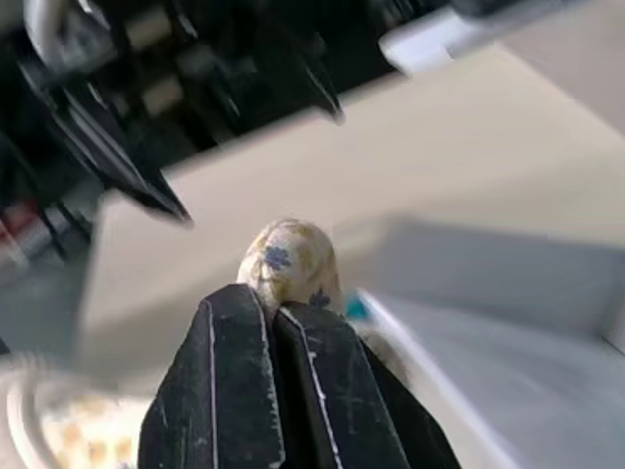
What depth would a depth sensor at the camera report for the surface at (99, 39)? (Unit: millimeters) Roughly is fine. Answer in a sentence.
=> Measured from the camera, the surface at (99, 39) is 251 mm away.
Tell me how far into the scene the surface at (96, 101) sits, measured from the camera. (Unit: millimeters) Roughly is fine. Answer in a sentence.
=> From the lens, the surface at (96, 101) is about 249 mm away.
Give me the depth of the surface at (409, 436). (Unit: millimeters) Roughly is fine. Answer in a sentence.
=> In camera coordinates, the surface at (409, 436) has a depth of 68 mm.
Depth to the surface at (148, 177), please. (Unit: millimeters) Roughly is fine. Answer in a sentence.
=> The depth at the surface at (148, 177) is 208 mm.
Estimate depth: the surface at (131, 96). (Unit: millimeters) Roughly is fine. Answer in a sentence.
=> Looking through the camera, the surface at (131, 96) is about 263 mm away.
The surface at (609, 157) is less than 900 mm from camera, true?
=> yes
